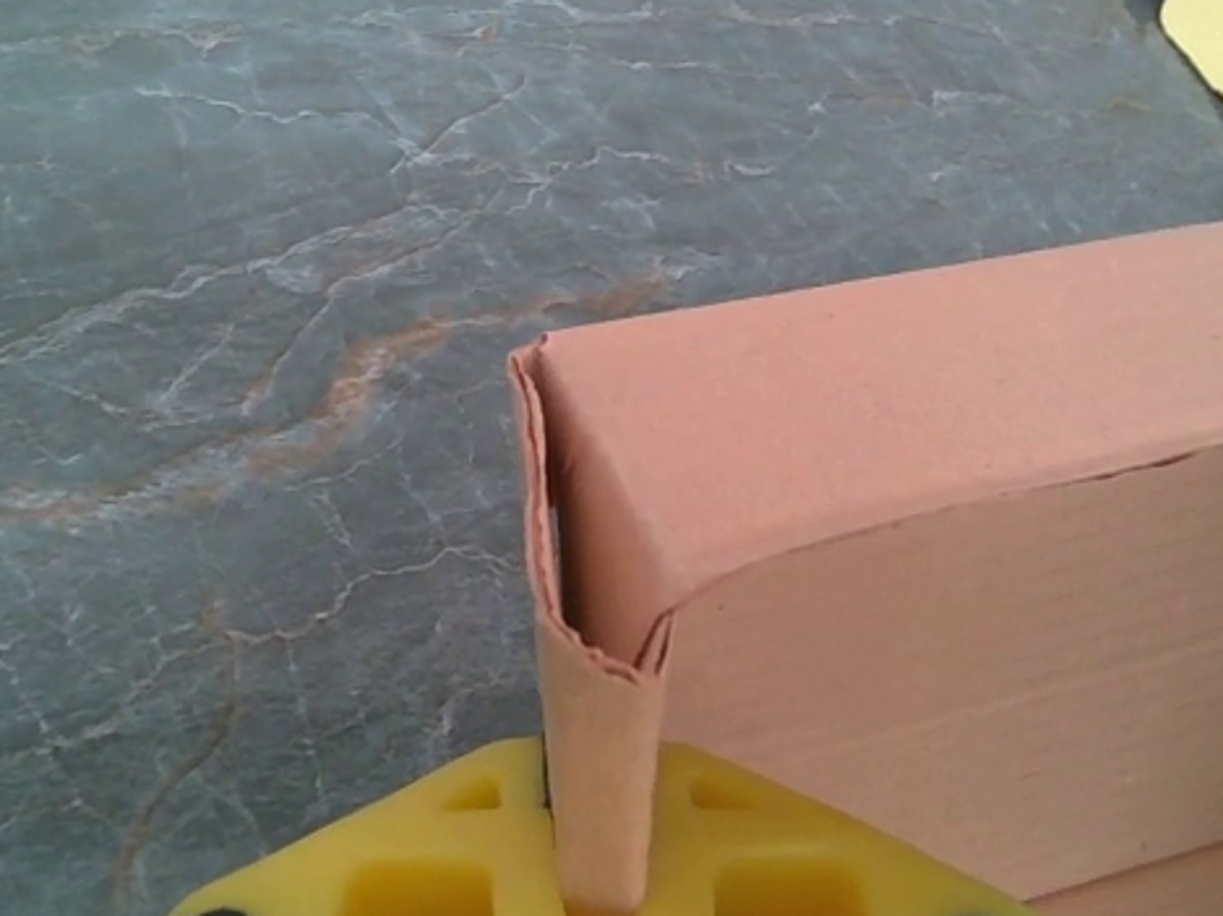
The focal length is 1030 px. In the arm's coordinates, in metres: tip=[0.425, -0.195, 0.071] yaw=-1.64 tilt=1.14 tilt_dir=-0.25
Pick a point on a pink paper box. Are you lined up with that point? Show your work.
Pink paper box: pixel (940, 397)
Spot straight below the gripper: (600, 805)
Offset right in the picture ~ 0.013 m
Offset up in the picture ~ 0.019 m
Picture right, in the arm's axes = (cos(yaw), sin(yaw)) = (cos(-1.64), sin(-1.64)) = (-0.069, -0.998)
Picture up, in the arm's axes = (-sin(yaw), cos(yaw)) = (0.998, -0.069)
Move = offset right * picture right + offset up * picture up = 0.013 * (-0.069, -0.998) + 0.019 * (0.998, -0.069) = (0.018, -0.014) m
Target = tip + move = (0.425, -0.195) + (0.018, -0.014) = (0.443, -0.209) m
Length of the move = sqrt(0.018**2 + (-0.014)**2) = 0.023 m
Lined up (within 0.02 m)? 0.023 >= 0.02, so no
